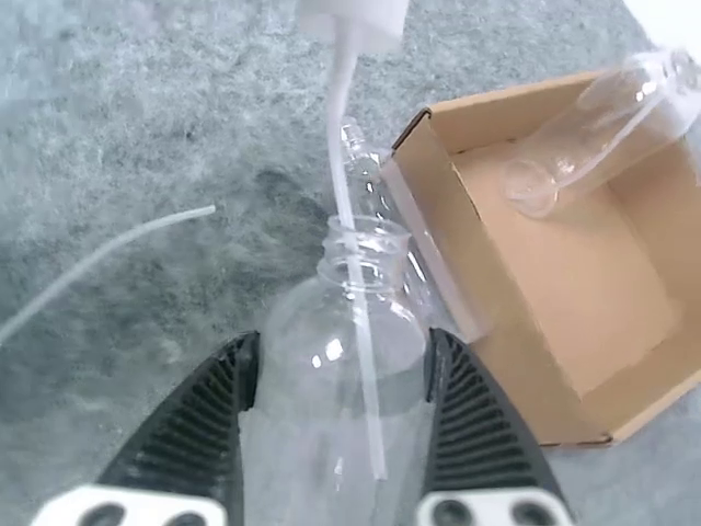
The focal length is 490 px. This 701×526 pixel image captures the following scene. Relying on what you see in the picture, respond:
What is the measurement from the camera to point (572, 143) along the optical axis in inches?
10.30

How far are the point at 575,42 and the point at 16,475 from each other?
42.2 centimetres

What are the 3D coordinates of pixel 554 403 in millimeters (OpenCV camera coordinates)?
(78, 56, 200)

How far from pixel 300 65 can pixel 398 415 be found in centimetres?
19.9

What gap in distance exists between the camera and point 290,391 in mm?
131

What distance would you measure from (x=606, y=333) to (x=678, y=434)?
2.61 inches

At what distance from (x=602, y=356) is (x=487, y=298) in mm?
99

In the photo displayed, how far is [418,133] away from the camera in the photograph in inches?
8.58

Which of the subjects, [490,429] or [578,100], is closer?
[490,429]

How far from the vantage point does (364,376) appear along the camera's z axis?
0.430 ft

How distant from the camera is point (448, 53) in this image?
1.027 ft

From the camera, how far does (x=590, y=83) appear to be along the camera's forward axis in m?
0.251

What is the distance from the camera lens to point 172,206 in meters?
0.211

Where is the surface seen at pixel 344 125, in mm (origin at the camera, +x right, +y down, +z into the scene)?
(-9, -72, 258)

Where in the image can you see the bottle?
(297, 363)

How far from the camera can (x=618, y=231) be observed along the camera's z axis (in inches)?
12.09

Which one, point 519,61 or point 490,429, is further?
point 519,61

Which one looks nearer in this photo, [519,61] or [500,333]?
[500,333]
